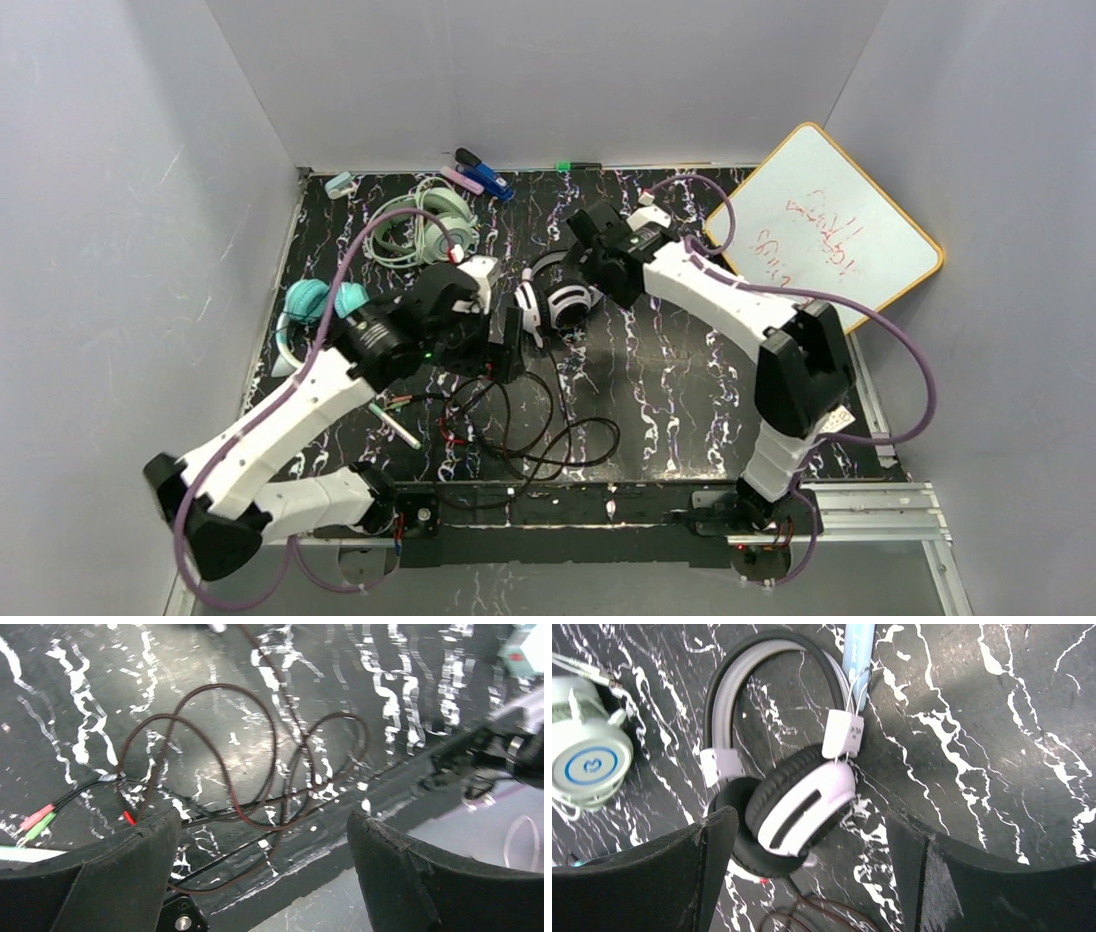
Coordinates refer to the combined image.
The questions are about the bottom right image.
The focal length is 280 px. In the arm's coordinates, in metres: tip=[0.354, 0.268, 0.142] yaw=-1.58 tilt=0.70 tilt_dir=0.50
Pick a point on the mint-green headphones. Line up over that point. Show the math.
Mint-green headphones: at (587, 762)
Spot straight below the gripper: (845, 782)
Gap right in the image ≈ -0.302 m
Gap up in the image ≈ -0.007 m (measured parallel to the ground, though from here the point appears above the landing spot)
Image right, in the arm's axes = (cos(yaw), sin(yaw)) = (cos(-1.58), sin(-1.58)) = (-0.009, -1.000)
Image up, in the arm's axes = (-sin(yaw), cos(yaw)) = (1.000, -0.009)
Move = gap right · image right + gap up · image up = -0.302 · (-0.009, -1.000) + (-0.007) · (1.000, -0.009) = (-0.004, 0.302) m
Goal = tip + move = (0.354, 0.268) + (-0.004, 0.302) = (0.350, 0.570) m
Distance to move = √((-0.004)² + 0.302²) = 0.302 m
Lined up to begin with (within 0.02 m)? 0.302 ≥ 0.02, so no
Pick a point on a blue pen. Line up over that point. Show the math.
Blue pen: at (858, 656)
Spot straight below the gripper: (845, 782)
Gap right in the image ≈ -0.006 m (measured parallel to the ground, though from here the point appears right of the landing spot)
Gap up in the image ≈ 0.093 m
Image right, in the arm's axes = (cos(yaw), sin(yaw)) = (cos(-1.58), sin(-1.58)) = (-0.009, -1.000)
Image up, in the arm's axes = (-sin(yaw), cos(yaw)) = (1.000, -0.009)
Move = gap right · image right + gap up · image up = -0.006 · (-0.009, -1.000) + 0.093 · (1.000, -0.009) = (0.093, 0.005) m
Goal = tip + move = (0.354, 0.268) + (0.093, 0.005) = (0.447, 0.273) m
Distance to move = √(0.093² + 0.005²) = 0.093 m
Lined up to begin with (within 0.02 m)? 0.093 ≥ 0.02, so no
